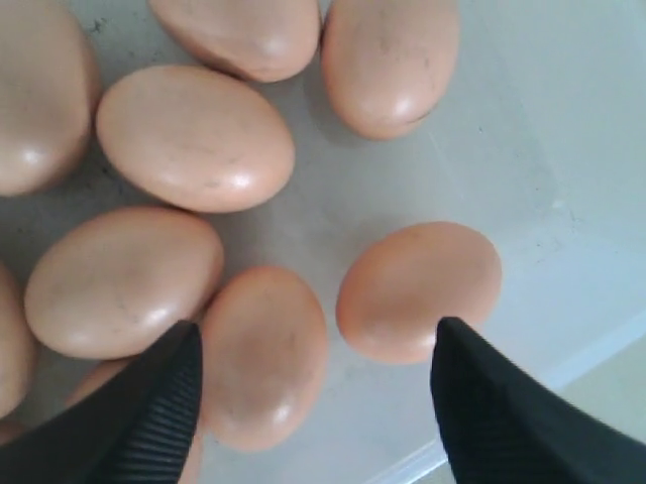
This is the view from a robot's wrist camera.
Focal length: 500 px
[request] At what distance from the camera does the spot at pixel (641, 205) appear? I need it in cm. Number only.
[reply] 20.4
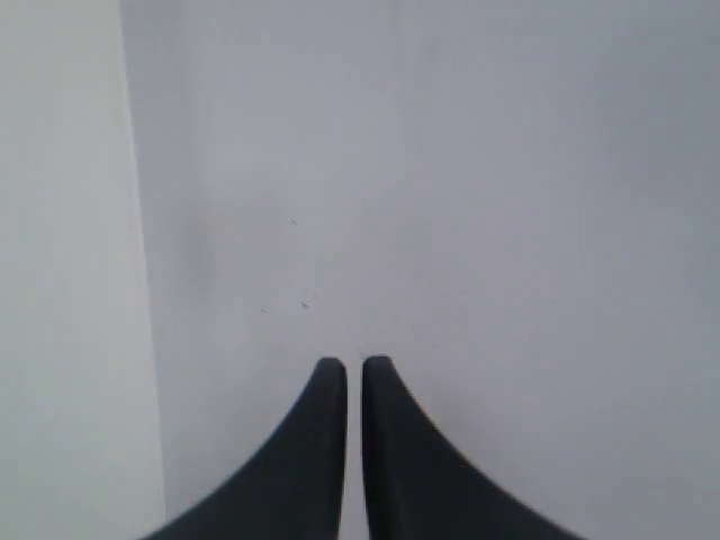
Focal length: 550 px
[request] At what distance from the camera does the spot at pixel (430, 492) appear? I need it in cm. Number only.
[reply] 7.0
